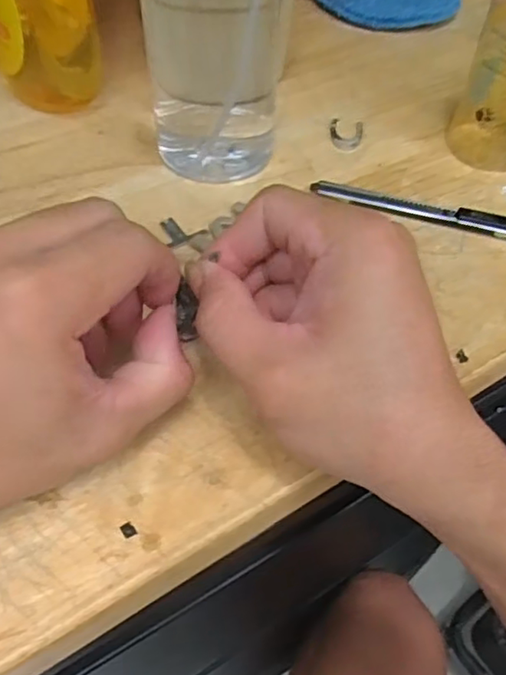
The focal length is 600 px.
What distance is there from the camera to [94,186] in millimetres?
344

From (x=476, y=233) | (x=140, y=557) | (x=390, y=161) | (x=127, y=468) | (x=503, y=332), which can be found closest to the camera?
(x=140, y=557)

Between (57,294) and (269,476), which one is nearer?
(57,294)

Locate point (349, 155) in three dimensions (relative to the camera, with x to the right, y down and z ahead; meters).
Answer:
(0.059, -0.111, 0.370)

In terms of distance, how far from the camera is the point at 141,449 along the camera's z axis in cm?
24.5

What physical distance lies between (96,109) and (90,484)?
24.8 cm

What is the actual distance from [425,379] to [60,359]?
0.382ft

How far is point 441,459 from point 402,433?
16 millimetres

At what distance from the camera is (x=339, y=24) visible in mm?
464

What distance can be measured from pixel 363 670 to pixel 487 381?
0.959 ft

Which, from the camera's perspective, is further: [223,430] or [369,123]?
[369,123]

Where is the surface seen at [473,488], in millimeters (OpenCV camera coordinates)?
(74, 50, 195)

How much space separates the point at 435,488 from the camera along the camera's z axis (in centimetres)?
19.7

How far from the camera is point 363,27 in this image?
463 mm

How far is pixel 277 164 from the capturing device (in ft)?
1.183

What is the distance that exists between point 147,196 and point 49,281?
6.89 inches

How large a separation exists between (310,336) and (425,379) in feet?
0.138

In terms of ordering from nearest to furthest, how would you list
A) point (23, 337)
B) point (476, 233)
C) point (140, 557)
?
point (23, 337) < point (140, 557) < point (476, 233)

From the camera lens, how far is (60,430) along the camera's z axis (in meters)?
0.190

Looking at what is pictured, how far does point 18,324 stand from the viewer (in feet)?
0.560

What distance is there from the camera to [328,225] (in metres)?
0.204

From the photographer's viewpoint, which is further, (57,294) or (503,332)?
(503,332)

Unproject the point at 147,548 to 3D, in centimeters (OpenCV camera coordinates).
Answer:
(-3.9, 7.8, 22.0)
